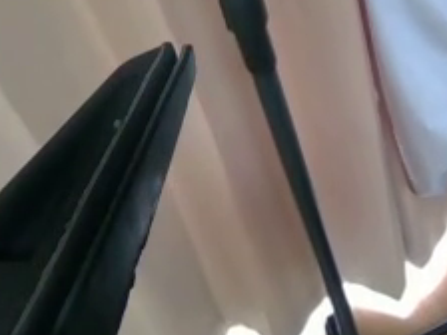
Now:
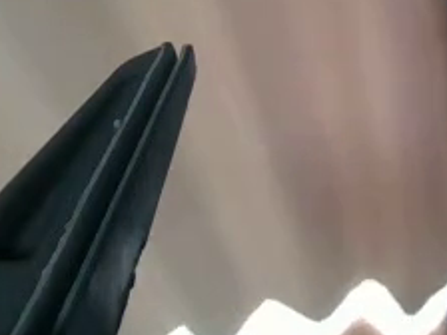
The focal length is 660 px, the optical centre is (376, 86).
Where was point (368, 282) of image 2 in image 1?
[236, 326]
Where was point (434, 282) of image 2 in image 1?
[306, 304]
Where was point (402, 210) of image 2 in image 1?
[253, 241]
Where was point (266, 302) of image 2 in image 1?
out of view
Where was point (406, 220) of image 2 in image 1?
[260, 250]
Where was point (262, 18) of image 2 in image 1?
[52, 80]
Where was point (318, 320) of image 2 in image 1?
out of view
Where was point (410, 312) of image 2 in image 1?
out of view
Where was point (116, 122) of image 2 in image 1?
on the gripper
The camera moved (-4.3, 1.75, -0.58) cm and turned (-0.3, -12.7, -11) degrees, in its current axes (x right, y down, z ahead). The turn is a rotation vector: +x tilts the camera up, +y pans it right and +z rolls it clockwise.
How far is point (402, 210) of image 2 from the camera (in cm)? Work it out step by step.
Same point in image 1: (253, 241)
Lens distortion: small
With the camera's turn undone = (253, 241) rotated by (0.3, 12.7, 11) degrees = (374, 222)
Shift in x = 374 - 402 = -28 px
Pixels from centre = 374 - 376 = -2 px
Depth = (focal length * move right - pixels from centre * move ahead) / shift = (660 * (-4.3) - (-2) * (-0.58)) / (-28) = (-2838 - 1.16) / (-28) = -2839.16 / (-28) = 101.4 cm
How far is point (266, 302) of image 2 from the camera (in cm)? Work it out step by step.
Same point in image 1: out of view, so can't triangulate
Depth by eye ≈ 119.4 cm
